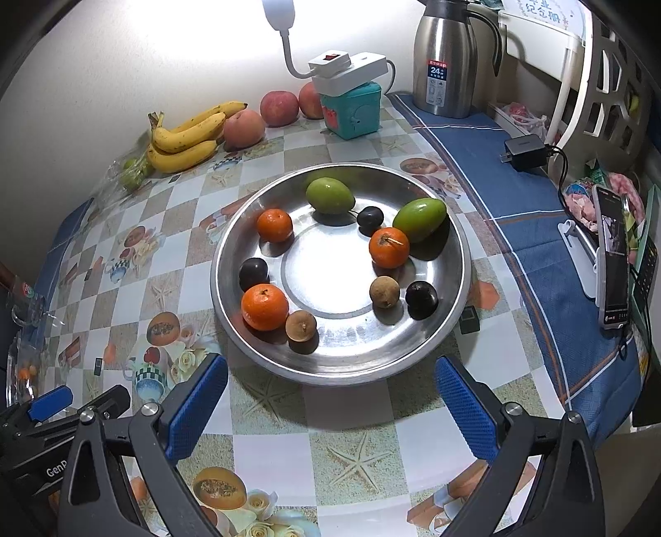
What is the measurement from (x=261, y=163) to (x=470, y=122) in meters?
0.402

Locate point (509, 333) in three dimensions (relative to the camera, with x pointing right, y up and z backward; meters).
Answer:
(0.165, -0.046, -0.186)

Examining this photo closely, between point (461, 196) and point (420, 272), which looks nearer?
point (420, 272)

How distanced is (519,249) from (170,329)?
1.309 ft

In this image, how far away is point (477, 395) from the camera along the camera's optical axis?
0.073 metres

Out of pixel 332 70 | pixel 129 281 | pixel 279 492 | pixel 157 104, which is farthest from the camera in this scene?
pixel 157 104

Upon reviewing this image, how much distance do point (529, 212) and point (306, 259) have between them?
29.4 centimetres

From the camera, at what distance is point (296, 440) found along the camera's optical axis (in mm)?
171

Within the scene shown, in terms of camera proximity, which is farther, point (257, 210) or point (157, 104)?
point (157, 104)

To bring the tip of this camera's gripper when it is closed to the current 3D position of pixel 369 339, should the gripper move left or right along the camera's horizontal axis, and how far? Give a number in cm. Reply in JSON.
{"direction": "right", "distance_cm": 3.2}

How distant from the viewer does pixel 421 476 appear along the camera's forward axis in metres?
0.141

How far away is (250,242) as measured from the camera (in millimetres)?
261

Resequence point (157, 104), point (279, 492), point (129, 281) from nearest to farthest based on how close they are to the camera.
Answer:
point (279, 492) → point (129, 281) → point (157, 104)

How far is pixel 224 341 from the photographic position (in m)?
0.221

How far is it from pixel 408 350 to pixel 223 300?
0.158 metres

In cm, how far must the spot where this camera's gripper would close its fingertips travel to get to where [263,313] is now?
8.5

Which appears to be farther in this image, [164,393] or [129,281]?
[129,281]

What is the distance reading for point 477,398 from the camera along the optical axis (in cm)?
7.2

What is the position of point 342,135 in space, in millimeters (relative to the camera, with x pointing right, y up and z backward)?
(21, 232, -347)

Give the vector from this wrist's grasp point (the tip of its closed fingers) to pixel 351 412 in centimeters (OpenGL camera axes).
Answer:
(1.6, -6.4, -4.9)

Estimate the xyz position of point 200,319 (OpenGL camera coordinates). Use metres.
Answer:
(-0.132, -0.037, -0.235)

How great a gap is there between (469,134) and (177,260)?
19.91 inches

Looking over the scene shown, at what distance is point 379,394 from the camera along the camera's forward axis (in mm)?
183

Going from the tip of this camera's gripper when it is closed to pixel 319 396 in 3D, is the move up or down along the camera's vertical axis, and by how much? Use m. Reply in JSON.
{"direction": "down", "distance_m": 0.053}

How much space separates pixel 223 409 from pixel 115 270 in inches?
11.75

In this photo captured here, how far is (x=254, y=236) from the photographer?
0.867 feet

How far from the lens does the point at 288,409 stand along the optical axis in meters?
0.185
